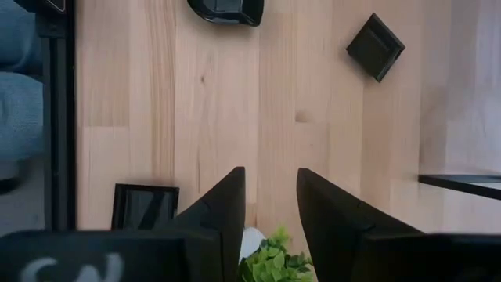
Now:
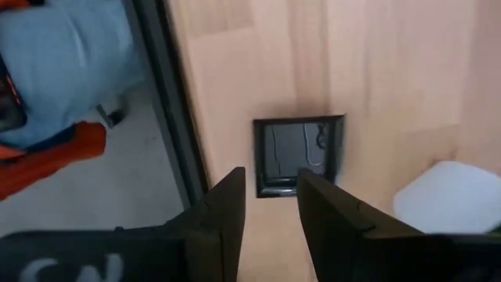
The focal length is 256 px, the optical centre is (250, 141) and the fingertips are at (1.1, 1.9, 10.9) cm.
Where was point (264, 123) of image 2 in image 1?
[125, 188]
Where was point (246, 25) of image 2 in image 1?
[125, 124]
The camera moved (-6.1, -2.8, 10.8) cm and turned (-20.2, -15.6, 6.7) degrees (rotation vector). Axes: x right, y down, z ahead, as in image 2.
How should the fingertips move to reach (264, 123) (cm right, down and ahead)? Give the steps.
Match in image 1: (125, 188)
Lens distortion: small
Corrected for the turn = (125, 188) rotated by (20.2, 15.6, -6.7) degrees = (205, 105)
Shift in x = 205 - 264 = -59 px
Pixels from centre = 205 - 250 = -45 px
Depth = (focal length × move right - pixels from centre × move ahead) / shift = (256 × (-6.1) - (-45) × 10.8) / (-59) = (-1561.6 - (-486)) / (-59) = -1075.6 / (-59) = 18.2 cm
Right of the camera = (x - centre x) × depth / focal length = (264 - 250) × 18.2 / 256 = 1.0 cm
Down from the camera = (y - centre y) × depth / focal length = (123 - 141) × 18.2 / 256 = -1.3 cm
From the fingertips = (right, down, depth) - fingertips = (1.0, -1.3, 18.2) - (1.1, 1.9, 10.9) = (-0.1, -3.2, 7.3) cm
Between the fingers? no
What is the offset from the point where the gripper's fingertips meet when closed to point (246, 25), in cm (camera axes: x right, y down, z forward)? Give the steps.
Match in image 1: (125, 124)
Lens distortion: small
Corrected for the turn = (125, 124) rotated by (20.2, 15.6, -6.7) degrees = (191, 44)
Shift in x = 191 - 246 = -55 px
Pixels from centre = 191 - 250 = -59 px
Depth = (focal length × move right - pixels from centre × move ahead) / shift = (256 × (-6.1) - (-59) × 10.8) / (-55) = (-1561.6 - (-637.2)) / (-55) = -924.4 / (-55) = 16.8 cm
Right of the camera = (x - centre x) × depth / focal length = (246 - 250) × 16.8 / 256 = -0.3 cm
Down from the camera = (y - centre y) × depth / focal length = (25 - 141) × 16.8 / 256 = -7.6 cm
From the fingertips = (right, down, depth) - fingertips = (-0.3, -7.6, 16.8) - (1.1, 1.9, 10.9) = (-1.4, -9.5, 5.9) cm
Between the fingers? no
